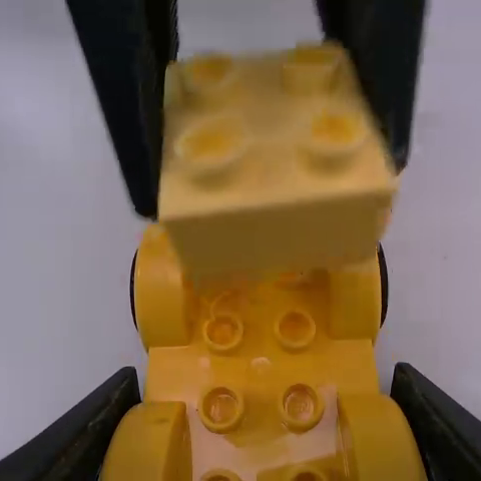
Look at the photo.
To point straight at the pale block located at (x=269, y=191), the robot's hand shifts in its camera picture up.
The pale block located at (x=269, y=191) lies at roughly 2.2 inches from the camera.
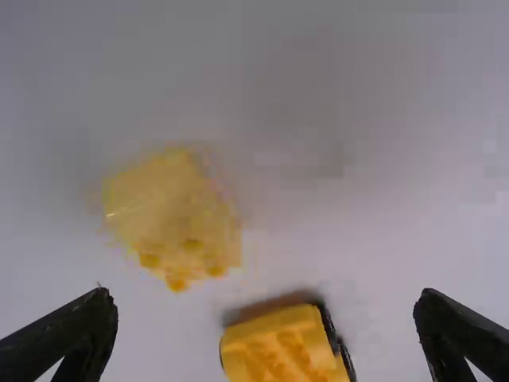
To point straight at the yellow block located at (x=175, y=219), the robot's hand shifts in its camera picture up.
The yellow block located at (x=175, y=219) lies at roughly 4.0 inches from the camera.
